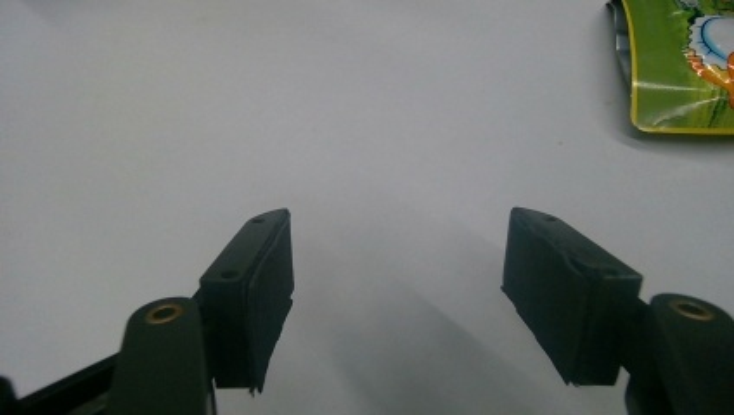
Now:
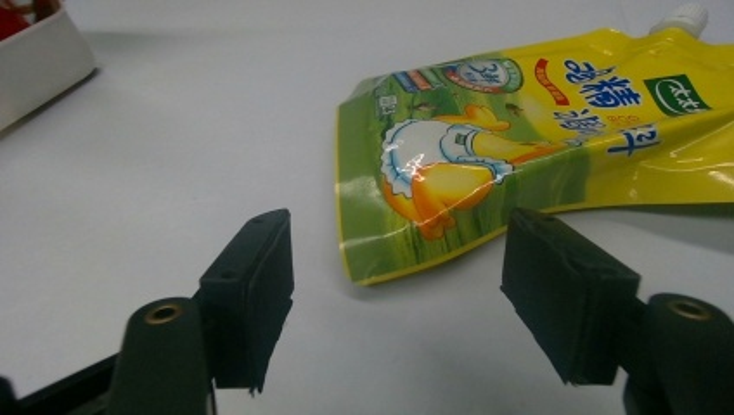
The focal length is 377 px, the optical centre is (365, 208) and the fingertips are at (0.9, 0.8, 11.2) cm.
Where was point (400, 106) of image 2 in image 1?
[704, 5]
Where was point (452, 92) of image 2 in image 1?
out of view
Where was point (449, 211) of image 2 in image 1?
out of view
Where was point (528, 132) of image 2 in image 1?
out of view
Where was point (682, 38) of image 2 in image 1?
out of view
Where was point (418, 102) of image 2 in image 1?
[722, 7]
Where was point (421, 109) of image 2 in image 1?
[728, 12]
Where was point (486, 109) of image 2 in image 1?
out of view
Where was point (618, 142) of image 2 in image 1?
out of view
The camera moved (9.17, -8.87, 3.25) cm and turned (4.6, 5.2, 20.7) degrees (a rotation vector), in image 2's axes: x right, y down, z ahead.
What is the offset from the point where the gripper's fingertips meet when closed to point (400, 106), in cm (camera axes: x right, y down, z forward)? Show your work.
In image 1: (704, 5)
Lens distortion: small
Corrected for the turn = (704, 5) rotated by (-4.6, -5.2, -20.7) degrees = (558, -35)
Shift in x = 558 - 400 = 158 px
Pixels from centre = 558 - 365 = 193 px
Depth = (focal length * move right - pixels from centre * move ahead) / shift = (377 * 9.17 - 193 * 3.25) / 158 = (3457.09 - 627.25) / 158 = 2829.84 / 158 = 17.9 cm
Right of the camera = (x - centre x) * depth / focal length = (400 - 365) * 17.9 / 377 = 1.7 cm
Down from the camera = (y - centre y) * depth / focal length = (106 - 208) * 17.9 / 377 = -4.8 cm
Offset = (right, down, depth) - fingertips = (1.7, -4.8, 17.9) - (0.9, 0.8, 11.2) = (0.8, -5.6, 6.7) cm
Is that point where the fingertips would close? no
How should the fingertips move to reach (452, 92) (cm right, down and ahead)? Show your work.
In image 1: out of view, so can't triangulate
Estimated depth ≈ 18.1 cm
Right of the camera = (x - centre x) * depth / focal length = (452 - 365) * 18.1 / 377 = 4.2 cm
Down from the camera = (y - centre y) * depth / focal length = (92 - 208) * 18.1 / 377 = -5.6 cm
Offset = (right, down, depth) - fingertips = (4.2, -5.6, 18.1) - (0.9, 0.8, 11.2) = (3.3, -6.4, 6.9) cm
Is that point where the fingertips would close? no
